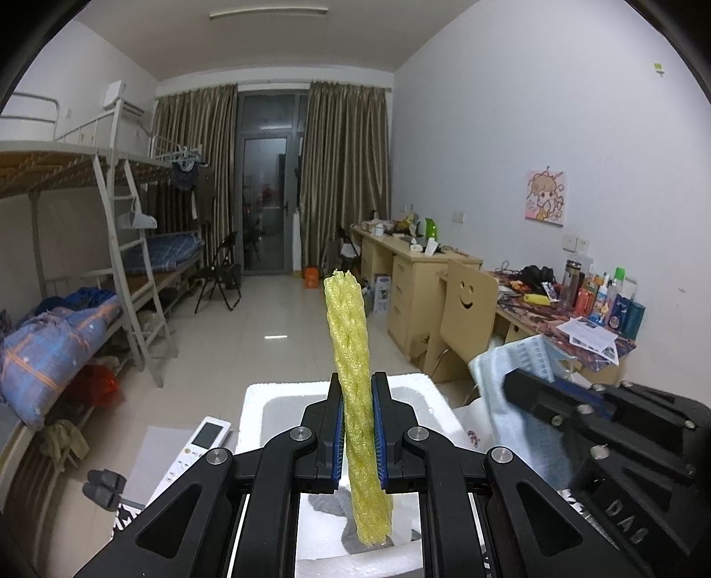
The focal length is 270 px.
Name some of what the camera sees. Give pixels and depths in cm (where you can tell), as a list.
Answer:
- yellow foam mesh sleeve (350,356)
- white foam box (267,401): 21.7 cm
- bunk bed (112,213)
- white remote control (201,449)

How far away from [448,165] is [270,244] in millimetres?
2553

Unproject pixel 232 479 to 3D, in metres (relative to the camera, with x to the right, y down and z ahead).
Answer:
(-0.036, 0.049, 0.062)

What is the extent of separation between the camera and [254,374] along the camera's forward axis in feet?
5.489

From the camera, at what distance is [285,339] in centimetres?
213.9

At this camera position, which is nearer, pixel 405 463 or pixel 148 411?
pixel 405 463

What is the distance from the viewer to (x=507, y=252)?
157.7cm

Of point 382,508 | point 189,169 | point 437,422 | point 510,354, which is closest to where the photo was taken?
point 382,508

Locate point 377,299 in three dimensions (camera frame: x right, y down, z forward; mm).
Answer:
(196, -99, 2615)

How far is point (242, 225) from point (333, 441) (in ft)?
12.755

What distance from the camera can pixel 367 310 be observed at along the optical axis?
261.3 centimetres

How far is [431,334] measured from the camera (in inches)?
60.37

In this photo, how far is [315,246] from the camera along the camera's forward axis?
3551 millimetres

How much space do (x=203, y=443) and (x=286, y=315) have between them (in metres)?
2.294

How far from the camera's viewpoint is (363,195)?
3481 millimetres

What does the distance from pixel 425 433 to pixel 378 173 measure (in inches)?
150.72

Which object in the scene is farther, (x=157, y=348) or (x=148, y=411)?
(x=157, y=348)

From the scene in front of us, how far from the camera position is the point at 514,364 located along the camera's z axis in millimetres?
123
